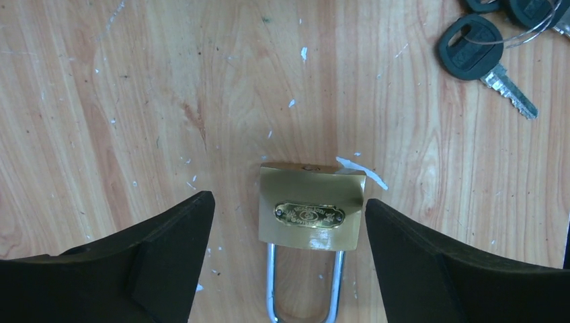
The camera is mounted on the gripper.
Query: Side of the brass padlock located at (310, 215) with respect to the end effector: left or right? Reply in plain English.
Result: Compared with the jaws, the brass padlock located at (310, 215) is off to the right.
